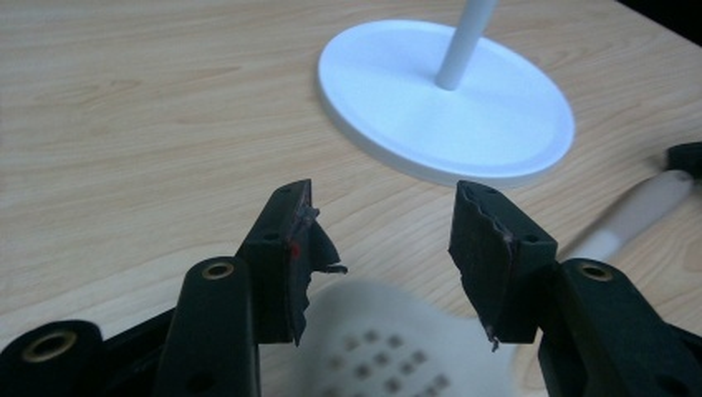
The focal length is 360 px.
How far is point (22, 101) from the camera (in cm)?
22.9
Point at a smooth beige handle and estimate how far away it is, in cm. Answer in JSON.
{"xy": [651, 199], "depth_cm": 24.8}
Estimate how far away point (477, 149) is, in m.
0.250
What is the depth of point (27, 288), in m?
0.160
